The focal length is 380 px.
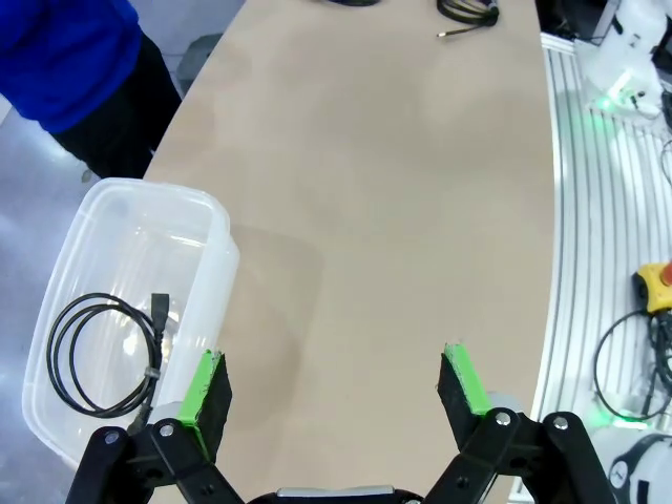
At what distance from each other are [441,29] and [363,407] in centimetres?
61.7

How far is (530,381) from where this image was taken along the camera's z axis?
387 mm

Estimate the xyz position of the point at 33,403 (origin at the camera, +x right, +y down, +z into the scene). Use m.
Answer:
(-0.365, 0.174, 0.331)

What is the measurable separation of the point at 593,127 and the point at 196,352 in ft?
2.730

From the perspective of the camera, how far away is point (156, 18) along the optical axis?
208.0 cm

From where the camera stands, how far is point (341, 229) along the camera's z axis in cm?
47.2

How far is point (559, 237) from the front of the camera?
58.2 cm

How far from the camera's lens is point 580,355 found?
519mm

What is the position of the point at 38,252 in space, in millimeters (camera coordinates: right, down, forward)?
(-1599, -38, 1611)

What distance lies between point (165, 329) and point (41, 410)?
0.203 m

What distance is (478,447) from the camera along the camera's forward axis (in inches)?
3.24

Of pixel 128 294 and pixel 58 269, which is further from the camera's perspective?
pixel 128 294

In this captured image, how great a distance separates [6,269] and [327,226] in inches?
87.26

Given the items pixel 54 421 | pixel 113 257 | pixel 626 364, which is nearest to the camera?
pixel 54 421

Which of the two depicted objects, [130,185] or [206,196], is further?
[130,185]

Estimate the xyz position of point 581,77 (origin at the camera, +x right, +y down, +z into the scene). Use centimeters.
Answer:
(57.4, -42.5, 68.5)

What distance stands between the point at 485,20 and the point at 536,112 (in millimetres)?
219

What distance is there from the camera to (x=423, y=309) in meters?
0.429

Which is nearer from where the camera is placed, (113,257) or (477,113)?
(113,257)

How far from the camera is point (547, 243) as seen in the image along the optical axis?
436 mm

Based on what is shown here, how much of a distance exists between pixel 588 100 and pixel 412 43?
43.1cm

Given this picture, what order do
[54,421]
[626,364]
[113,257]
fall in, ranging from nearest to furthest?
[54,421] < [113,257] < [626,364]

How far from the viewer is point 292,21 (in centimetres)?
61.9
